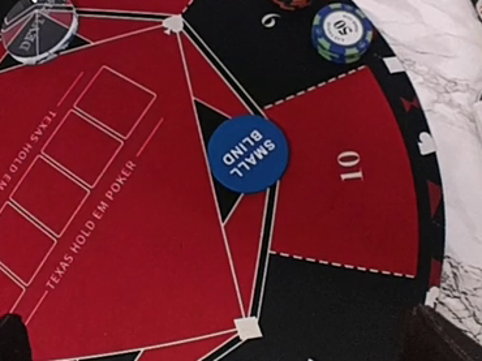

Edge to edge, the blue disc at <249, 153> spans two inches.
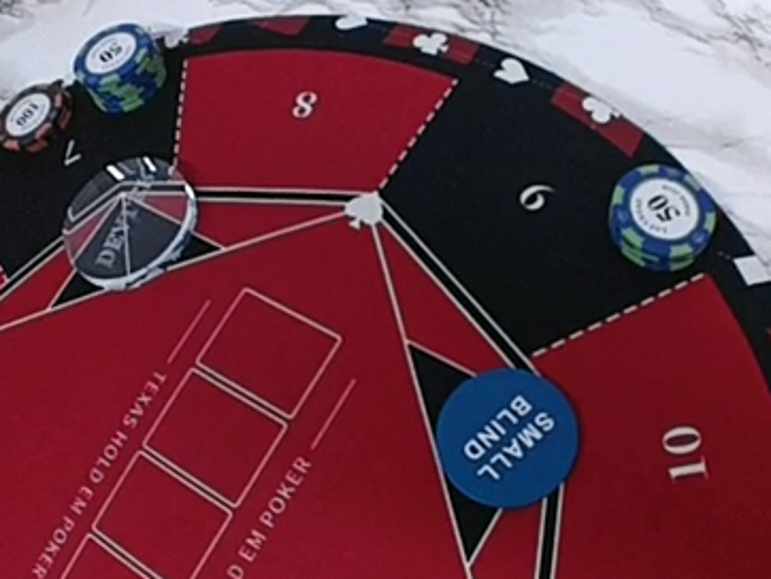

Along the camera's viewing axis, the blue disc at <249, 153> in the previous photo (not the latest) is eleven inches out.
